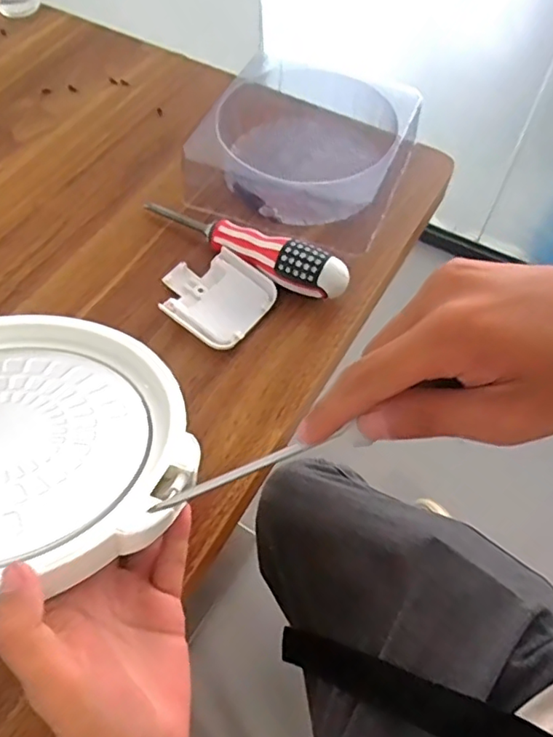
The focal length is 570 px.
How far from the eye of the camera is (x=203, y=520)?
348mm

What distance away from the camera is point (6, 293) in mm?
436

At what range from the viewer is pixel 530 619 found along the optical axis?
1.493ft

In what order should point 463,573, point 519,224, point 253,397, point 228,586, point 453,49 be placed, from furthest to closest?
point 519,224
point 453,49
point 228,586
point 463,573
point 253,397

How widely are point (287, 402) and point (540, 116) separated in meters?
1.093

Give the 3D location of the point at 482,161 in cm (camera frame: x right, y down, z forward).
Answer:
(47.2, -47.4, 130.6)

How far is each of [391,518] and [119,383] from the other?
0.310m

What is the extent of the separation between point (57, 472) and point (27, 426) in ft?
0.136

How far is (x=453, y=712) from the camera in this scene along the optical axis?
399 mm

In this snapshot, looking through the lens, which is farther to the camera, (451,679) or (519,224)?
(519,224)

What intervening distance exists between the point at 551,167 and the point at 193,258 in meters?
1.057

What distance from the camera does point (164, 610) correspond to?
299 millimetres

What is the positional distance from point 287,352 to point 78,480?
172 mm

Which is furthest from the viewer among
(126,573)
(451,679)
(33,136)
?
(33,136)

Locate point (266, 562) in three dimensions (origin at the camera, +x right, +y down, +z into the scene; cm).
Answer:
(-1.1, 21.8, 64.1)

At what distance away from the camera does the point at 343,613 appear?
1.741 feet

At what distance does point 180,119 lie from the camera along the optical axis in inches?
21.83

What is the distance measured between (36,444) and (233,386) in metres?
0.132

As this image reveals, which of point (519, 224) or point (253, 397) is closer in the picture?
point (253, 397)

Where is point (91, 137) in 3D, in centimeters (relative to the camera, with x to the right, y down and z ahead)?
(-17.3, -21.6, 53.4)

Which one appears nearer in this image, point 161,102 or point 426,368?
point 426,368

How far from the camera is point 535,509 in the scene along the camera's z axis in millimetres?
588

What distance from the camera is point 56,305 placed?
43.0 cm
